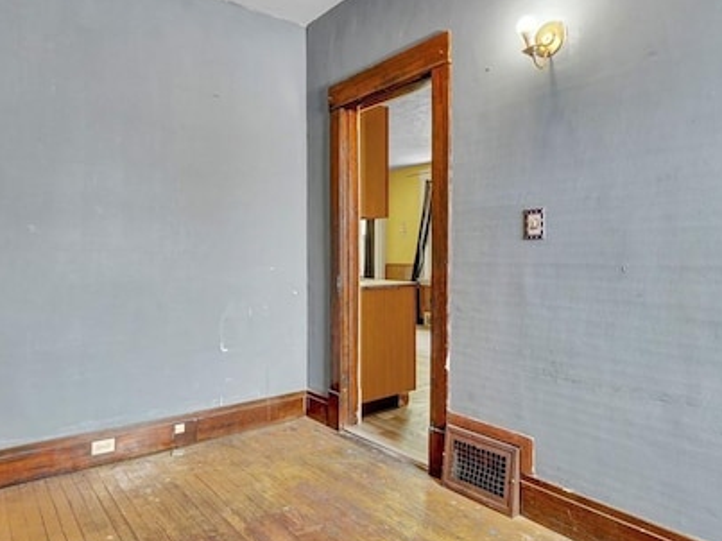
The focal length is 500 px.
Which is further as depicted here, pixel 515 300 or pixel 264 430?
pixel 264 430

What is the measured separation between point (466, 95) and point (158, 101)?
1803 millimetres

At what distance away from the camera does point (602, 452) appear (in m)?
2.12

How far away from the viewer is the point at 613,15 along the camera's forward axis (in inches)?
80.1

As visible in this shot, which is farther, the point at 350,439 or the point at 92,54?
the point at 350,439

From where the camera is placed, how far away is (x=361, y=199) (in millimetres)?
3649

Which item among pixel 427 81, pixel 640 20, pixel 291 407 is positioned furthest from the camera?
pixel 291 407

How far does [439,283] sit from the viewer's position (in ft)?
8.93

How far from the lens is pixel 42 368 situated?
102 inches

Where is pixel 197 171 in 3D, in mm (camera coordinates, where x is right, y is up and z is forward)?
(-1047, 636, 3116)

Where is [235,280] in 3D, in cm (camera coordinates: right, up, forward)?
(-85, -6, 332)

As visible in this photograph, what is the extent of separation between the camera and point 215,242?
3223 mm

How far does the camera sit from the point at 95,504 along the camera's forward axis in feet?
7.71

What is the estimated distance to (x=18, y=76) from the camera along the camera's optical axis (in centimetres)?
246

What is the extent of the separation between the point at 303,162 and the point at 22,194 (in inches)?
71.8

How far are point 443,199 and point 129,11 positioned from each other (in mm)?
2129

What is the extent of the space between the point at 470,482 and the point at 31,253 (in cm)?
254

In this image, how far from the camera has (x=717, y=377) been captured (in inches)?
71.8

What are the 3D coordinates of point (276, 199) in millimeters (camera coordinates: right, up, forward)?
(-609, 506, 3526)

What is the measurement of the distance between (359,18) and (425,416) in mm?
2856

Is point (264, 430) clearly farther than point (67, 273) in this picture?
Yes

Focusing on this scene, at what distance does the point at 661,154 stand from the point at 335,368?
2298 millimetres

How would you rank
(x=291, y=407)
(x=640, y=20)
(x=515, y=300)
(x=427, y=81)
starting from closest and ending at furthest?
(x=640, y=20) → (x=515, y=300) → (x=427, y=81) → (x=291, y=407)
